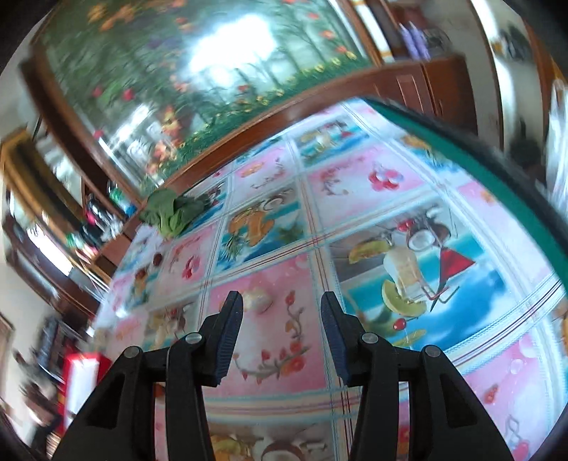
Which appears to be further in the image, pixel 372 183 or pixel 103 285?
pixel 103 285

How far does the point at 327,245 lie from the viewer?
205 millimetres

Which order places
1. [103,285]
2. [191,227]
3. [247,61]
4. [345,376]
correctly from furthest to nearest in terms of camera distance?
[103,285] → [247,61] → [191,227] → [345,376]

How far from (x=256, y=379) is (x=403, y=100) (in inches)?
55.13

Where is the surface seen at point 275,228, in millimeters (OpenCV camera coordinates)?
(-7, -14, 267)

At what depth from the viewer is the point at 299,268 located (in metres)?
0.204

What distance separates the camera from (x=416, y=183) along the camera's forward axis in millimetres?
194

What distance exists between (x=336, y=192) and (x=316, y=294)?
0.440 ft

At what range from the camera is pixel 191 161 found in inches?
46.09

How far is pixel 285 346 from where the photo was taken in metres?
0.158

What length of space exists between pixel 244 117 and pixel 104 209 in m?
1.431

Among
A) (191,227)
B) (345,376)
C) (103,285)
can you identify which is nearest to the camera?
(345,376)

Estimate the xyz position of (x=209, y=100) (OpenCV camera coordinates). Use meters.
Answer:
(-0.409, -0.796, 1.021)

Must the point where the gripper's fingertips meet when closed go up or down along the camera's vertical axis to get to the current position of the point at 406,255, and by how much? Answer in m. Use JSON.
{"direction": "up", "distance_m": 0.024}

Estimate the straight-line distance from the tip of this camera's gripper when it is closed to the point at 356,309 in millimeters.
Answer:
60

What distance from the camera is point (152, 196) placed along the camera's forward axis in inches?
15.33

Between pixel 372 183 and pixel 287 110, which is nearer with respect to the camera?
pixel 372 183

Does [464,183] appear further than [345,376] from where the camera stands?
Yes

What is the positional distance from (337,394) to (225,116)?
133.1 cm

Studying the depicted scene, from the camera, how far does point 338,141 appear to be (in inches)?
13.45

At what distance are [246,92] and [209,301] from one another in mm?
1193

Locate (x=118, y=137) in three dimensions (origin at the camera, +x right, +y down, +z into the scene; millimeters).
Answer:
(-1095, -691, 1042)

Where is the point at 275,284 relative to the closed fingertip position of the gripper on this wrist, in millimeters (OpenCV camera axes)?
(-7, 6, 77)

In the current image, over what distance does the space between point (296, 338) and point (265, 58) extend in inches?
51.48

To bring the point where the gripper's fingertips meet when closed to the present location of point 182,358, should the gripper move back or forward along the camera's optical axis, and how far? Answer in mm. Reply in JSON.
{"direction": "back", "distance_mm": 66}

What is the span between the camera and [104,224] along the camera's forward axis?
142.0 cm

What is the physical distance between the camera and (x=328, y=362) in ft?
0.437
